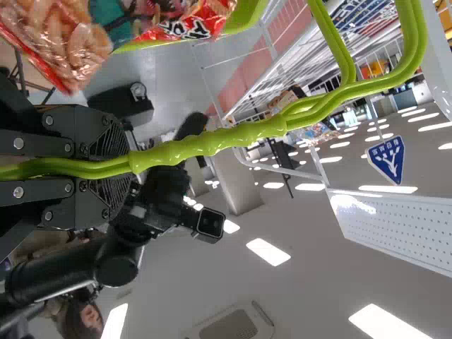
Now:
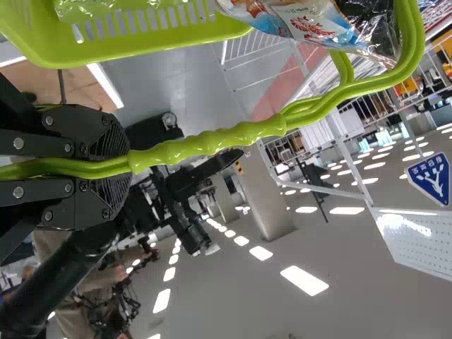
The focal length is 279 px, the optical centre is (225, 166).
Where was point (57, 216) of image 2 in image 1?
on the gripper
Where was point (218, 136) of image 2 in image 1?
moved
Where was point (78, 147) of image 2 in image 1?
on the gripper
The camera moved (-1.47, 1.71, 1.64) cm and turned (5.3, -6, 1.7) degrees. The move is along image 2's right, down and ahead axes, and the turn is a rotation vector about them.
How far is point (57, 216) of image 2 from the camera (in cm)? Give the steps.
Same point in image 1: it moves with the camera, so can't triangulate
Estimated depth ~ 13.8 cm
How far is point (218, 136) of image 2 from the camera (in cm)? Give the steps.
Same point in image 1: it moved, so can't triangulate
Estimated depth ~ 16.3 cm
